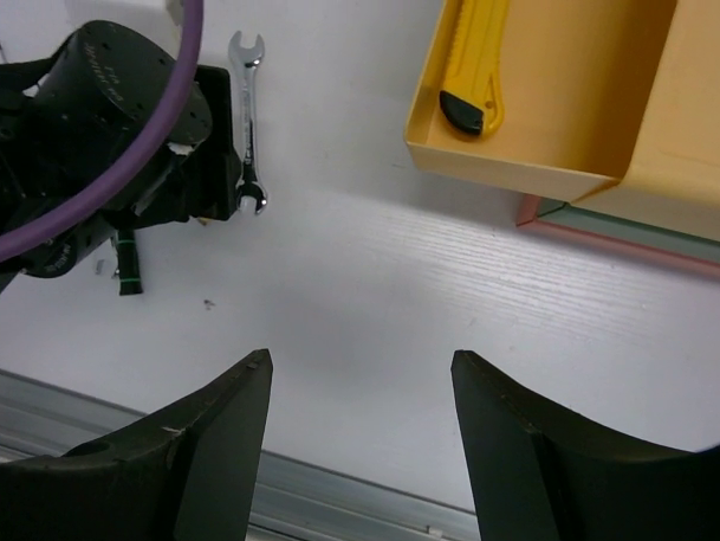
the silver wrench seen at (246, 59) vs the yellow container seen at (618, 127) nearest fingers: The yellow container.
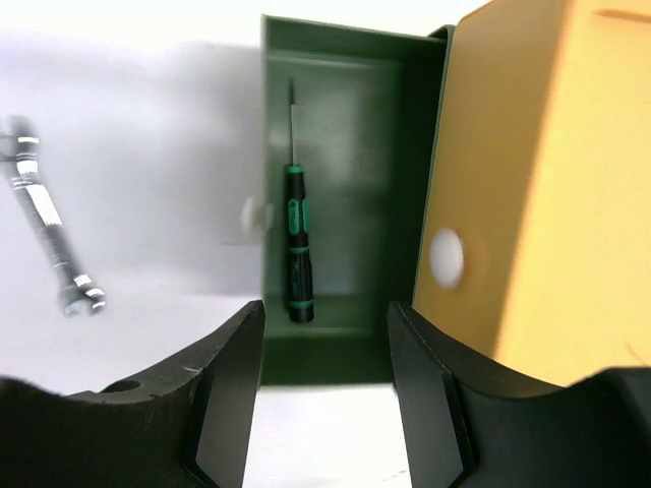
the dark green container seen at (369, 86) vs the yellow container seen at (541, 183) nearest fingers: The yellow container.
